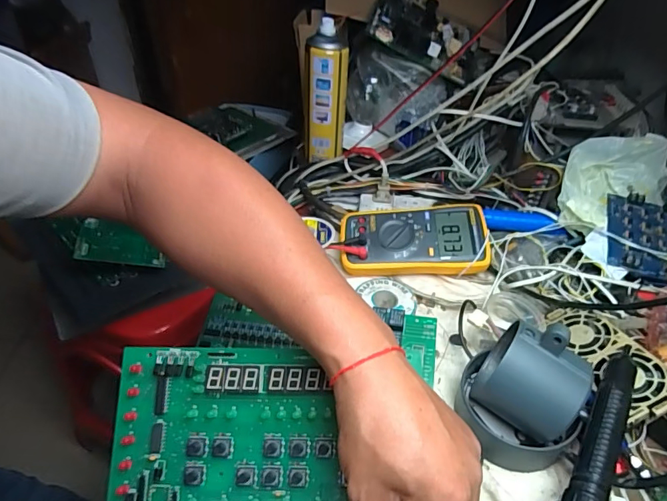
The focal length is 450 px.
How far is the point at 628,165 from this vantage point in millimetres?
561

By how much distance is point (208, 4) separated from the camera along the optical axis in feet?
4.802

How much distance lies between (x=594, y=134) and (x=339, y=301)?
0.532m

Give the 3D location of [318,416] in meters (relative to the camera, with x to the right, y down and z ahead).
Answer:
(-0.009, 0.118, 0.317)

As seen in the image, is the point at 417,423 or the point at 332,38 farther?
the point at 332,38

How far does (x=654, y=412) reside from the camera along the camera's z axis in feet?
1.139

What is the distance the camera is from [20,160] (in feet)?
0.850

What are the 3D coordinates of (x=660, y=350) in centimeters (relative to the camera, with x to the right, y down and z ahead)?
(31.5, 9.6, 40.1)

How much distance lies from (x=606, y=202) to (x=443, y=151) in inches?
9.57

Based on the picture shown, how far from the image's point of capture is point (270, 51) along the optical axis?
147.8 centimetres

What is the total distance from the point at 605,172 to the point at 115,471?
2.036ft

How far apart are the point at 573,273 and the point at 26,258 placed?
63.80 inches

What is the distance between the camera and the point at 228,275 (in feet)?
0.992

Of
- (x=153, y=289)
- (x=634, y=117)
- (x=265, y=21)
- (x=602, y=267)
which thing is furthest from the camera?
(x=265, y=21)

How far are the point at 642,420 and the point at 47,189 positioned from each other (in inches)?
18.15

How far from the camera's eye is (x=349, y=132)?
806 millimetres

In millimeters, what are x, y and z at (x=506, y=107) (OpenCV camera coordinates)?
(261, -214, 668)

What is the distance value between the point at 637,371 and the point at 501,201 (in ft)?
1.006

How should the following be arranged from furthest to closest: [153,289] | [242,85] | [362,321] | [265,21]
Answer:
[242,85] > [265,21] > [153,289] > [362,321]

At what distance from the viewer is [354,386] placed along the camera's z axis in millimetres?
253

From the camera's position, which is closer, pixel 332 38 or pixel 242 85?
pixel 332 38

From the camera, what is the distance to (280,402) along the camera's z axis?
32.4 cm

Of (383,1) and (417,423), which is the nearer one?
(417,423)
